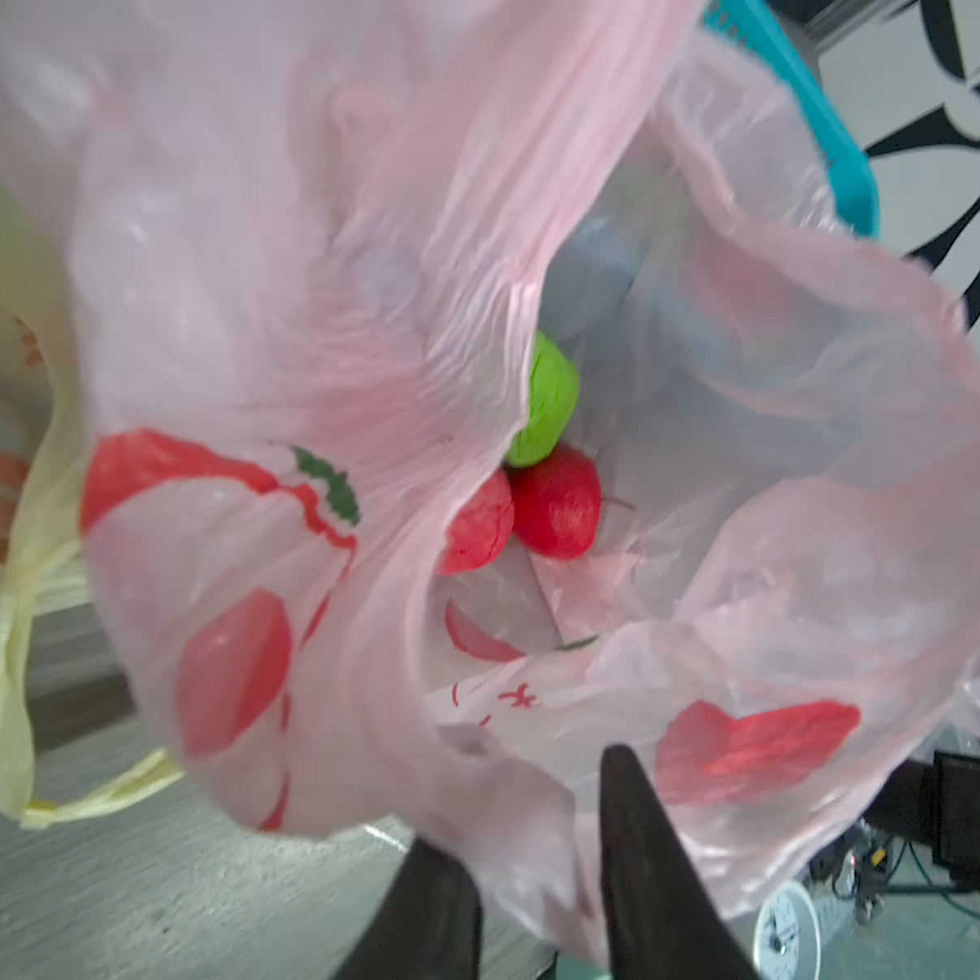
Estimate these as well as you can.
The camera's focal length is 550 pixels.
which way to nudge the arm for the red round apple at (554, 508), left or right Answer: Right.
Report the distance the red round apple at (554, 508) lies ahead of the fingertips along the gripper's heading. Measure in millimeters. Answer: Approximately 163 millimeters.
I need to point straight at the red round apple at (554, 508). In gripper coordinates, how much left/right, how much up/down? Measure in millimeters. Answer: Right 12 millimeters, then down 42 millimeters.
